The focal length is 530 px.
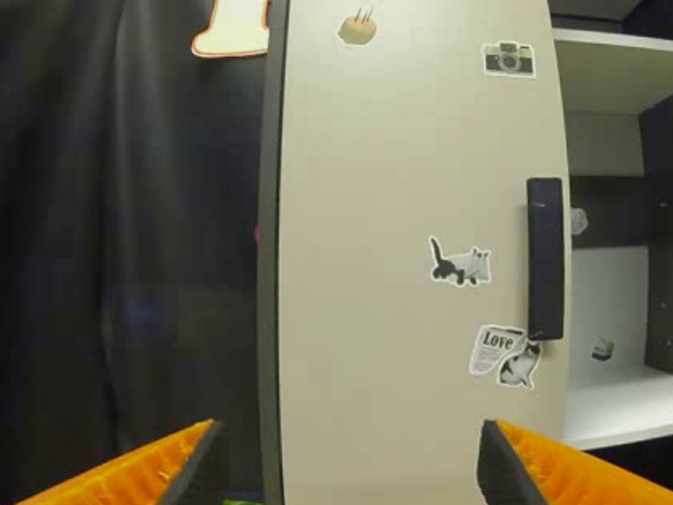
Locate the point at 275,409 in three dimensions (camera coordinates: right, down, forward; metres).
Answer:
(-0.053, 0.153, 0.422)

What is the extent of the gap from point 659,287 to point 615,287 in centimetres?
7.0

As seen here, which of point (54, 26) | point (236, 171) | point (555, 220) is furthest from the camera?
point (236, 171)

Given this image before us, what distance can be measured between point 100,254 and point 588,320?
2.764 feet

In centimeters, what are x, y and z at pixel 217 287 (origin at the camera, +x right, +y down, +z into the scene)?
(-21.1, 7.4, 89.4)

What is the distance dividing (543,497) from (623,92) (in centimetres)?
66.3

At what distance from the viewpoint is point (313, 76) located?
416 millimetres

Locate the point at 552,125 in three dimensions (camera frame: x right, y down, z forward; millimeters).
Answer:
(186, -121, 402)

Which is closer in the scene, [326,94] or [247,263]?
[326,94]

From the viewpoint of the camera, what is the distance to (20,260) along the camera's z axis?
64.2cm

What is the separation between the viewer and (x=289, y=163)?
417 millimetres

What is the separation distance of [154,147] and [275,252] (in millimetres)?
586

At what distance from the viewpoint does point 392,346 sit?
0.415 metres

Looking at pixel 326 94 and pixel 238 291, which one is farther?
pixel 238 291

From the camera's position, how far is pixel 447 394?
1.358ft

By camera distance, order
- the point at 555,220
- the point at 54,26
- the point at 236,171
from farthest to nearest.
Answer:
the point at 236,171 > the point at 54,26 > the point at 555,220

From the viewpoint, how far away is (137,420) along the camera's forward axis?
0.906 m

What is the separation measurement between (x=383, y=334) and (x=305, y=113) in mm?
218

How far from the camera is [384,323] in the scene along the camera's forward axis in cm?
41.5

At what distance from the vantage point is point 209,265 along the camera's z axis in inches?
35.12

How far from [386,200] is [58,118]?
60.9 cm

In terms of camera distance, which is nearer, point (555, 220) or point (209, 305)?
point (555, 220)

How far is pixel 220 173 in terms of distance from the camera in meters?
0.883
